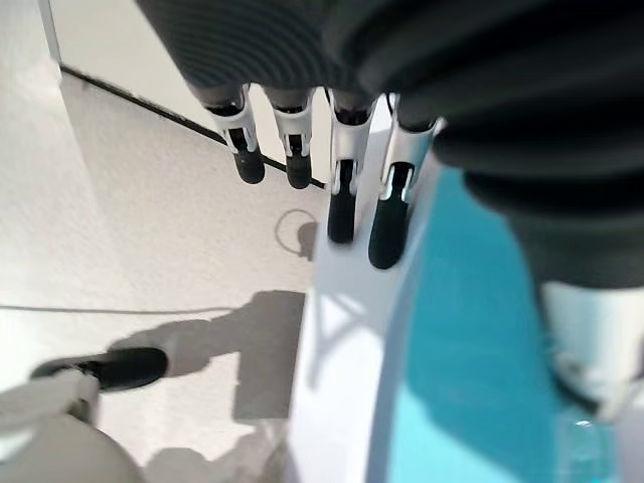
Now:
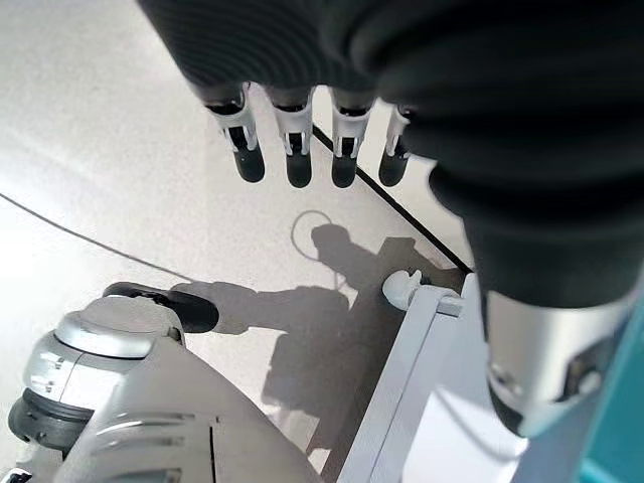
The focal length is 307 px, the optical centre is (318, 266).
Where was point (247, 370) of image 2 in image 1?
[220, 403]
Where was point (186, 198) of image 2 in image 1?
[91, 248]
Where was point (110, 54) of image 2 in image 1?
out of view
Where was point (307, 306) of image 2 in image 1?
[264, 316]
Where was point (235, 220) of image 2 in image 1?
[157, 254]
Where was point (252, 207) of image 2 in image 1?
[170, 235]
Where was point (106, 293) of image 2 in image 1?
[29, 378]
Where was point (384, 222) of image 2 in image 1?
[317, 208]
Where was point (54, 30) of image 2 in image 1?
out of view
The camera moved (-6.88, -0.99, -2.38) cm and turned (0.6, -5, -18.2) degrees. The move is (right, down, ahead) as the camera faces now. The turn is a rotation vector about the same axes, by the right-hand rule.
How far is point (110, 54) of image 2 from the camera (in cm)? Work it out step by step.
Same point in image 1: out of view, so can't triangulate
Depth ≈ 58.3 cm
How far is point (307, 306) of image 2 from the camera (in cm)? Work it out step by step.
Same point in image 1: (264, 316)
Lens distortion: small
With the camera's turn undone = (264, 316) rotated by (-0.6, 5, 18.2) degrees = (278, 304)
Parallax in x = 278 − 307 = -29 px
Pixels from centre = 278 − 318 = -40 px
Depth = (focal length × move right − pixels from centre × move ahead) ÷ parallax = (307 × (-6.88) − (-40) × (-2.38)) ÷ (-29) = (-2112.16 − 95.2) ÷ (-29) = -2207.36 ÷ (-29) = 76.1 cm
